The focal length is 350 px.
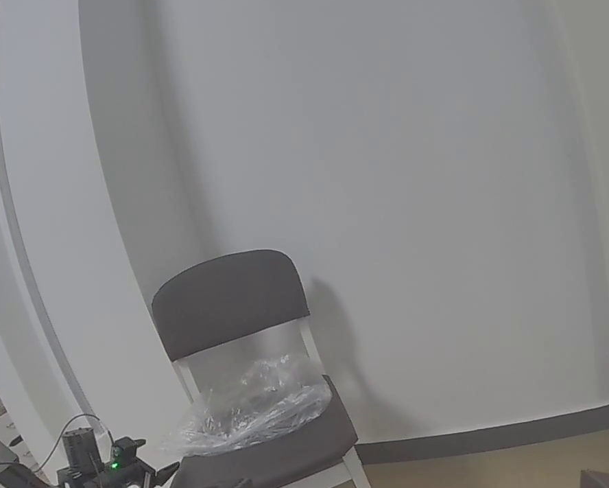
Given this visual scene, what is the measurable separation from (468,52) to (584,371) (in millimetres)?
897

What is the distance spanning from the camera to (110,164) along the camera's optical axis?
938 millimetres

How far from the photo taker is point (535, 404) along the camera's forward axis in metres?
0.787

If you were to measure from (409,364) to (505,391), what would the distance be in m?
0.295

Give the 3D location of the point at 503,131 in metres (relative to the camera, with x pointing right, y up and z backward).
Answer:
(0.449, 0.284, -0.743)

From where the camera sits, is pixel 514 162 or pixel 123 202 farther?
pixel 123 202

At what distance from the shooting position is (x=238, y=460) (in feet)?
2.018

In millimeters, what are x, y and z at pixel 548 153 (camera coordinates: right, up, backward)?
(555, 237, -701)

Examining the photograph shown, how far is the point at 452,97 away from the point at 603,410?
96.7 cm

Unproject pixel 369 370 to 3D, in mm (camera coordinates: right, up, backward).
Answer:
(182, -372, -996)

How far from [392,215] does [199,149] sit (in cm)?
62.7

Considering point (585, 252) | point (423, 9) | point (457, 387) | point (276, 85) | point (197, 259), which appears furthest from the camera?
point (197, 259)

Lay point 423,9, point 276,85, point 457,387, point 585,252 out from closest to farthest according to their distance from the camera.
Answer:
point 585,252 < point 423,9 < point 457,387 < point 276,85

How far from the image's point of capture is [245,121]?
3.388 feet

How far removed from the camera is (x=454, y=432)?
35.83 inches

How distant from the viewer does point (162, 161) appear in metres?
1.110

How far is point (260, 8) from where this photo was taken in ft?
3.149

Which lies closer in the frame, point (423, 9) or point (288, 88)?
point (423, 9)

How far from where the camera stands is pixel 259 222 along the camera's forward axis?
1067 mm

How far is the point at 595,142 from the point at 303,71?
734 millimetres

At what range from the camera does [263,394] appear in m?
0.804

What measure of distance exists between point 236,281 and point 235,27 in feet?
2.374

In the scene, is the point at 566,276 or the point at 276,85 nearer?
the point at 566,276
